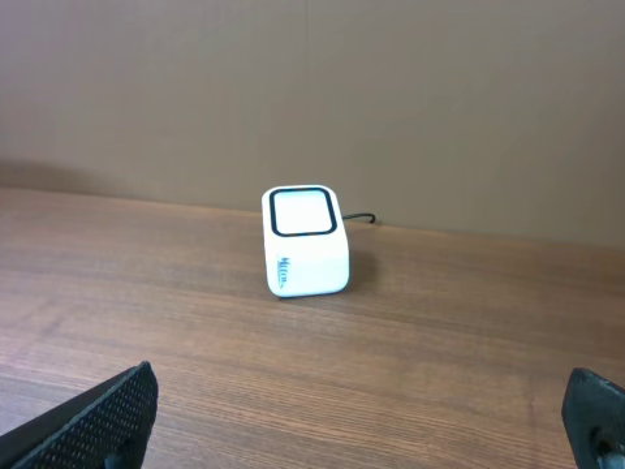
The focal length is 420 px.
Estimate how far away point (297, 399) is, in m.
0.34
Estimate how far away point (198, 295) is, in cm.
47.2
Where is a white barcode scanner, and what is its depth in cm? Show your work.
Location: (305, 236)
Edges: (265, 243), (346, 237)
Apparent size = sqrt((346 - 265)**2 + (243 - 237)**2) = 81 px
Real size ~ 8.9 cm
Depth = focal length * real size / apparent size = 420 * 8.9 / 81 = 46.1 cm
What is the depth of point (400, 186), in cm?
62.9
